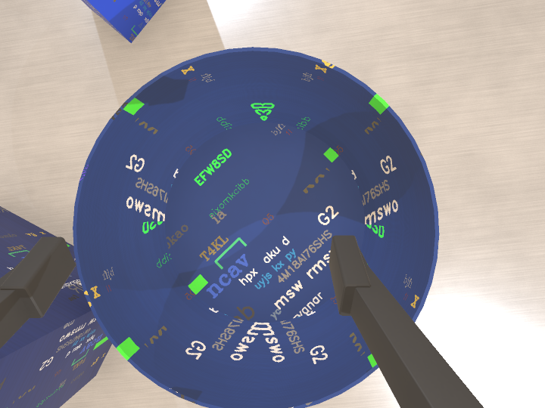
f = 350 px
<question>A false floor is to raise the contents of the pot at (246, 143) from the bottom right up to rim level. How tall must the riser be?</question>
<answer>3 in</answer>
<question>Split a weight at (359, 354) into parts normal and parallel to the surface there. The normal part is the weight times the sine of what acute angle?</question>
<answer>4 degrees</answer>
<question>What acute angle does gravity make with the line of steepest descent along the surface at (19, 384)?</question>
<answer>0 degrees</answer>
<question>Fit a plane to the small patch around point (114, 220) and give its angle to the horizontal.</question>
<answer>79 degrees</answer>
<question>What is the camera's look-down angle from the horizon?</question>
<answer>87 degrees</answer>
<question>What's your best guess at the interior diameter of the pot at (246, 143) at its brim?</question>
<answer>8 in</answer>
